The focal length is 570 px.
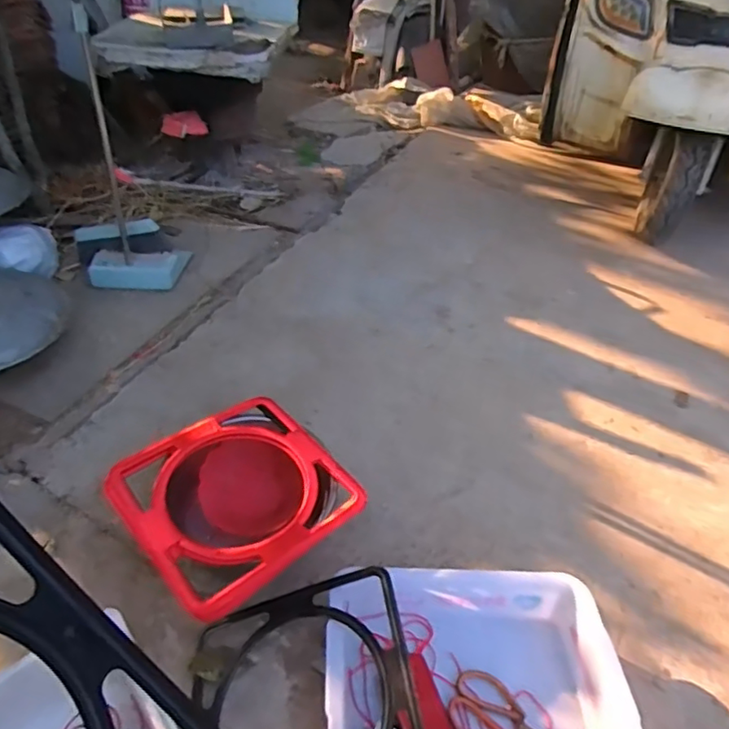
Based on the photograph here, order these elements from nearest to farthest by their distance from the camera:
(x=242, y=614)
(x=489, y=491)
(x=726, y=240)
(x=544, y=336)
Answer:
(x=242, y=614), (x=489, y=491), (x=544, y=336), (x=726, y=240)

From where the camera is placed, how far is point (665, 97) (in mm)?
1741

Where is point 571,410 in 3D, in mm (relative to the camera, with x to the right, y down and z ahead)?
(501, 109, 1418)

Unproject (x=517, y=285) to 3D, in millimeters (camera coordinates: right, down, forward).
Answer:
(492, -259, 1844)

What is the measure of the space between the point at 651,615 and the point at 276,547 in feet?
2.217

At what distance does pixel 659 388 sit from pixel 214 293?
1.256m

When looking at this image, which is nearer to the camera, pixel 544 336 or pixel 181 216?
pixel 544 336

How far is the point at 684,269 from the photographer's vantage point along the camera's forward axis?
78.16 inches

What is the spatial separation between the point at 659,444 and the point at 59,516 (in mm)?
1304

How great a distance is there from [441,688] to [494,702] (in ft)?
0.267

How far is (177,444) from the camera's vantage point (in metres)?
1.059

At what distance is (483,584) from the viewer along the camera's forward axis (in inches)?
39.14

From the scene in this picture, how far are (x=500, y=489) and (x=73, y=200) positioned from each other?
69.29 inches

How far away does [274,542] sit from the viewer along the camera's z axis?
0.912 m

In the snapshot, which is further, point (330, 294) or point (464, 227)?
point (464, 227)

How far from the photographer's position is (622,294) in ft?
6.173

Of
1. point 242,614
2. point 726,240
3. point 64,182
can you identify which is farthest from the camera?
point 726,240

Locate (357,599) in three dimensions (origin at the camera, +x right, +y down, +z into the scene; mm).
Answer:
(-12, 388, 974)

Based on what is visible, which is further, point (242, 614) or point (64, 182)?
point (64, 182)

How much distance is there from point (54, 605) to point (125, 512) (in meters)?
0.648

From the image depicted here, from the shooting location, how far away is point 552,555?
112.8 cm

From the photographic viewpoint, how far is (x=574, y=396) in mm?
1460

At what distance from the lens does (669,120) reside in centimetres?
176.2
